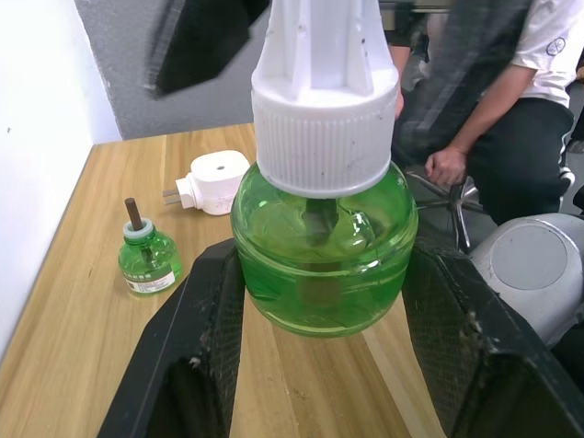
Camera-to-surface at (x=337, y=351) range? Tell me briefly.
About 23.9 centimeters.
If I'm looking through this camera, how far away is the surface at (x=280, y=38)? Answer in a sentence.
The camera is 5.7 centimeters from the surface at (x=280, y=38).
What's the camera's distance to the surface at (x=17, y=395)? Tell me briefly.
Close to 21.8 centimeters.
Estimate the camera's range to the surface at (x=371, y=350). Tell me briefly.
Looks like 23.9 centimeters.
